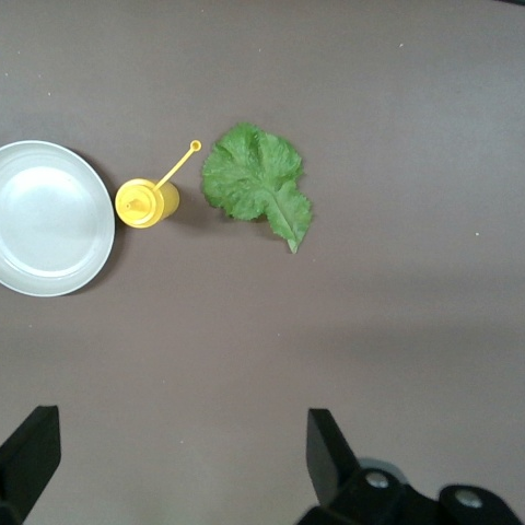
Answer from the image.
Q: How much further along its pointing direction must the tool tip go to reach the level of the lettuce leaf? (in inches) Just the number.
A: 14.7
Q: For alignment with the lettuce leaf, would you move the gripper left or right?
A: right
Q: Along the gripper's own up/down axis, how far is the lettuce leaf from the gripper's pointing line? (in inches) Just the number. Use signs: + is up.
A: +5.2
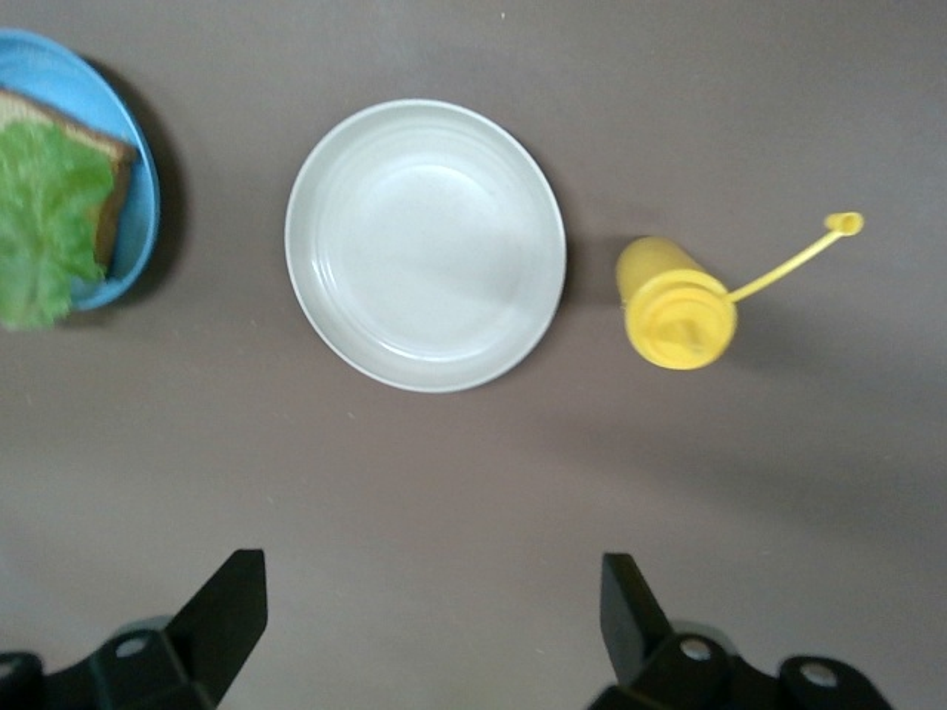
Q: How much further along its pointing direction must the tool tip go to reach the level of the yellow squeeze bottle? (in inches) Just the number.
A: 3.7
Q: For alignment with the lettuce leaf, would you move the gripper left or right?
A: left
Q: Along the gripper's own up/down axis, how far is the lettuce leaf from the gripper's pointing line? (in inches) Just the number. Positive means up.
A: +6.2
